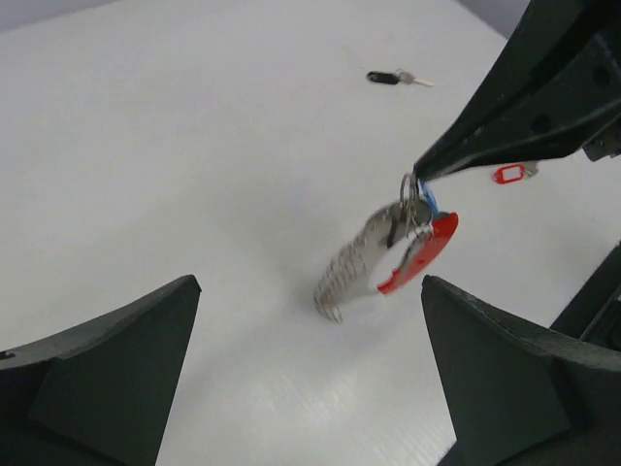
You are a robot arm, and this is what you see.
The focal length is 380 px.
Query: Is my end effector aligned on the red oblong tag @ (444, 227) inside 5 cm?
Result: no
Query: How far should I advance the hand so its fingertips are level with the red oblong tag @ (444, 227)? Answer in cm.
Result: Looks like 8.7 cm.
